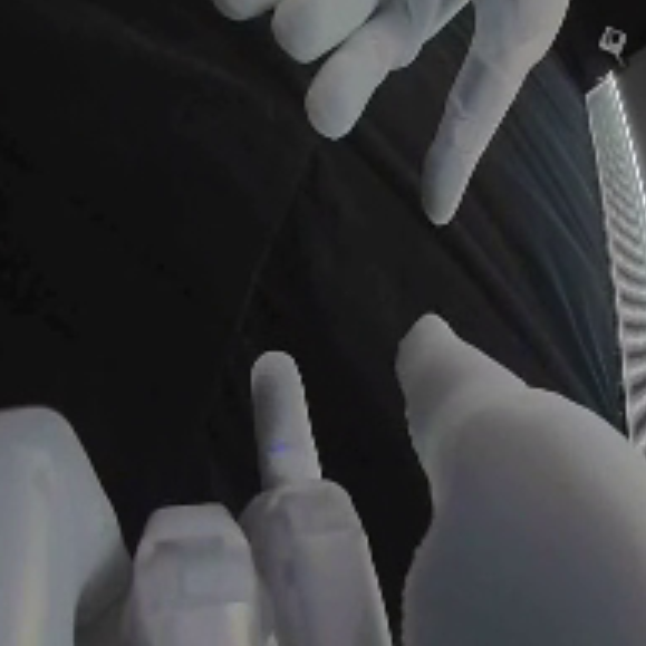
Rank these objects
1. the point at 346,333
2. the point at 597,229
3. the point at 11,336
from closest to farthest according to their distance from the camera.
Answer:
the point at 11,336
the point at 346,333
the point at 597,229

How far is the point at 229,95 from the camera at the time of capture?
2.419 feet

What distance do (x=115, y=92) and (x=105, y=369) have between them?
33.3 centimetres

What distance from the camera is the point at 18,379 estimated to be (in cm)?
43.0

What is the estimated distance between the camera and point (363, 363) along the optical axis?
0.728 m

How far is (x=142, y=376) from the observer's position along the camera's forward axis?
51.7cm

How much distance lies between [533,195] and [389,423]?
1.060 meters

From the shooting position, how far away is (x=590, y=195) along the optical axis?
1934mm

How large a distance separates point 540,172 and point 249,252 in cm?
132.2

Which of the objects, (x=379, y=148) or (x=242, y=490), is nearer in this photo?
(x=242, y=490)

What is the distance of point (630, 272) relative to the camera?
1.721 metres

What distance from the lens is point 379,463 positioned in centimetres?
68.2

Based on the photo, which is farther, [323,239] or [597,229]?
[597,229]

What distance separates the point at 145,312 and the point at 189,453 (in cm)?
14.8

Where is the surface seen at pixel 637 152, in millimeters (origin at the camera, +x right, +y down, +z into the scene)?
(1592, -818, 1997)

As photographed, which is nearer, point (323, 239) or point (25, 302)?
point (25, 302)

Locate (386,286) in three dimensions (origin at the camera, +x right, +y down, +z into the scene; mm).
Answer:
(115, -55, 826)

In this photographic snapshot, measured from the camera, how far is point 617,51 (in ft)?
7.631

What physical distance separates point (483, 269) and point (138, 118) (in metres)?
0.802

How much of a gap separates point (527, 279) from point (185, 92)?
96.6 centimetres

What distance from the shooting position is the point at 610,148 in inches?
86.59

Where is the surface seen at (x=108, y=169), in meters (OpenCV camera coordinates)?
(-0.282, -0.172, 0.572)

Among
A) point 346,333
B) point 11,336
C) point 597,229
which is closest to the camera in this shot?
point 11,336
